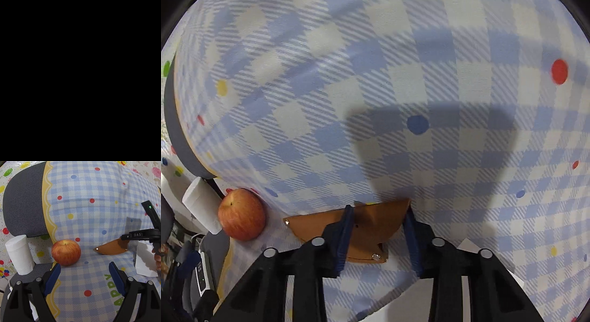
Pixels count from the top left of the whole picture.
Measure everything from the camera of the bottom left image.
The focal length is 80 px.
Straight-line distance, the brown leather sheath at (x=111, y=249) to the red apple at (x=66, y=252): 142 mm.
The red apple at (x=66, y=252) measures 80 mm across.
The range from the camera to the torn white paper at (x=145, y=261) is 183 mm.
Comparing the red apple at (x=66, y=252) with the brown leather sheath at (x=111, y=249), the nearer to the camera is the red apple.
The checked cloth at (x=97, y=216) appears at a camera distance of 198 mm.
